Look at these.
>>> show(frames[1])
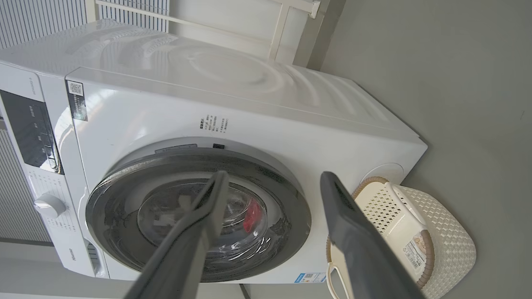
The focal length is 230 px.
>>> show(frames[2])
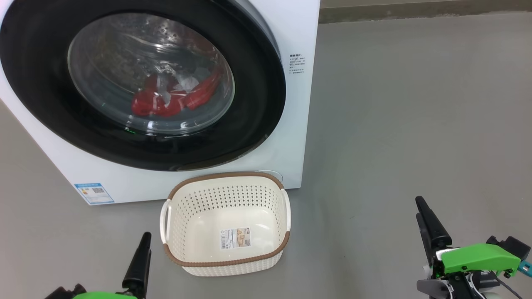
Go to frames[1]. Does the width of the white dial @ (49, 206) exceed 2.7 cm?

Yes.

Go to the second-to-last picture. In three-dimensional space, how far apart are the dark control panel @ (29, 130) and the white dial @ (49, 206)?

Roughly 17.1 cm.

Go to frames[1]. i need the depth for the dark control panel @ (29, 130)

Roughly 39.6 cm.

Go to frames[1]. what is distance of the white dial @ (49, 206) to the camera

Roughly 47.5 cm.

